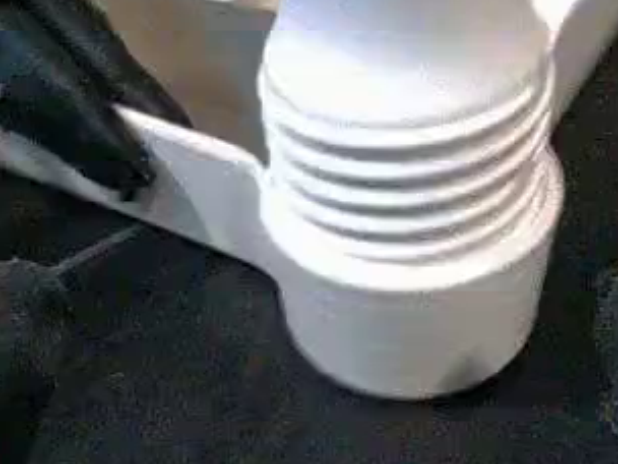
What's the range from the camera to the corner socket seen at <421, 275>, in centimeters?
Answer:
Approx. 14.5cm.
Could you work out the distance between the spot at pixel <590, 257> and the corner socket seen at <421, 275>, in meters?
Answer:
Approx. 0.070m.
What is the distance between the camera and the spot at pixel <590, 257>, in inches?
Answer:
Approx. 7.7in.
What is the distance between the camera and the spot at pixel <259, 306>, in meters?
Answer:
Approx. 0.196m.
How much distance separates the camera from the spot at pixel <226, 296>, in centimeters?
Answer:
Approx. 20.0cm.
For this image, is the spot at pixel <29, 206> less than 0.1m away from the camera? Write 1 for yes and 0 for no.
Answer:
0
